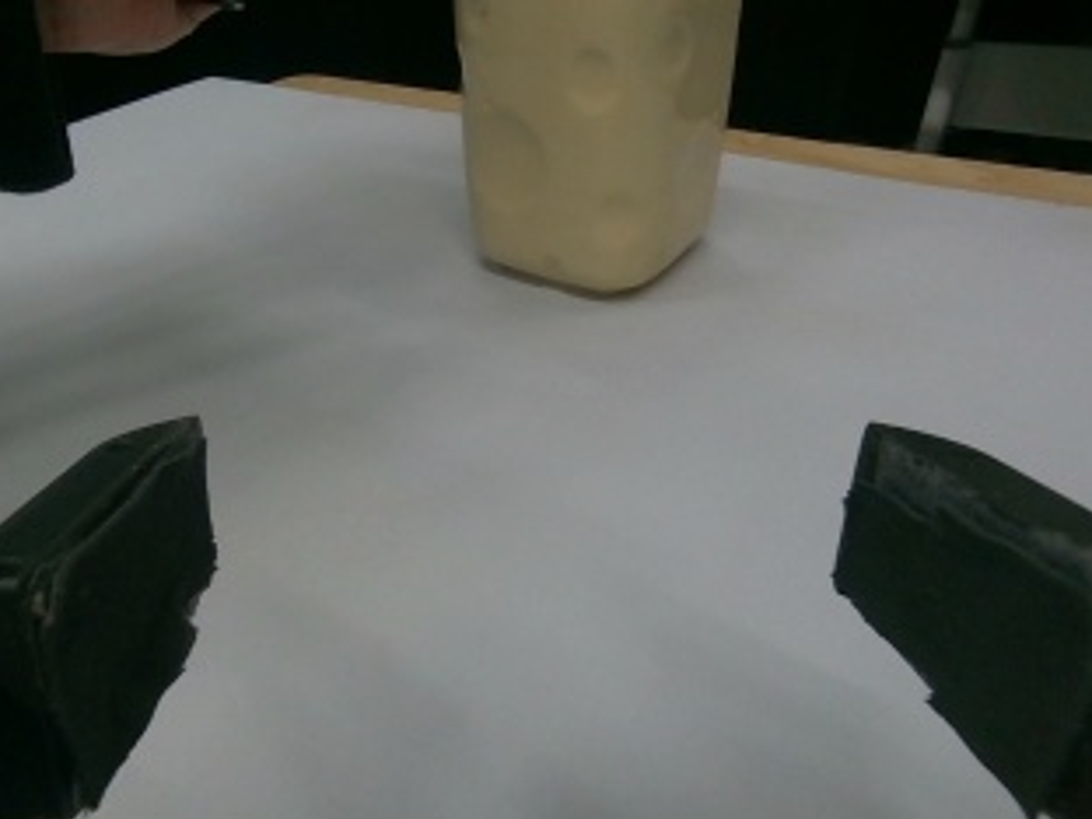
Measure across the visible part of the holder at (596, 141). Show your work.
Real size ≈ 10.0 cm
Edge pixels: (463, 147), (722, 147)
Size in the image = 722 - 463 = 259 px
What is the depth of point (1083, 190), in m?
0.376
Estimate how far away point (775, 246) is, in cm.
31.9
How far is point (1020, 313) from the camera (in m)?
0.264
